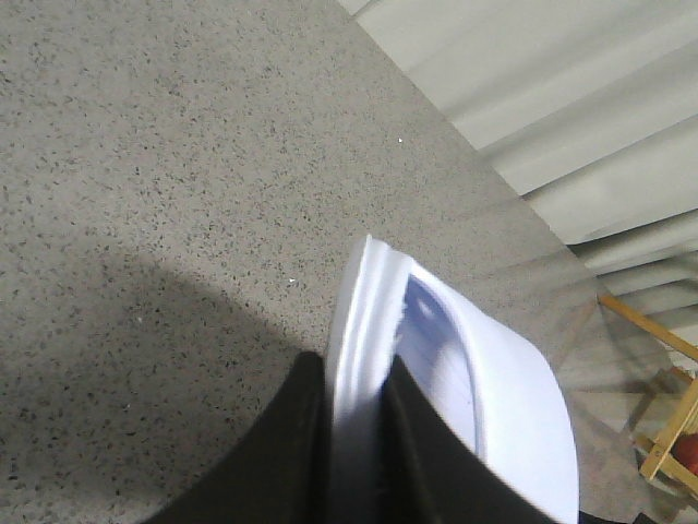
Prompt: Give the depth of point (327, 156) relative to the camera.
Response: 43.1 centimetres

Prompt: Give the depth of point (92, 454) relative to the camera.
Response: 22.5 centimetres

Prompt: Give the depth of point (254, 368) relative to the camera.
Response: 30.5 centimetres

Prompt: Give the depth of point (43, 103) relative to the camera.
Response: 25.7 centimetres

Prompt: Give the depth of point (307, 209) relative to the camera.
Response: 38.8 centimetres

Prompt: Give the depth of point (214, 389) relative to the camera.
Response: 28.0 centimetres

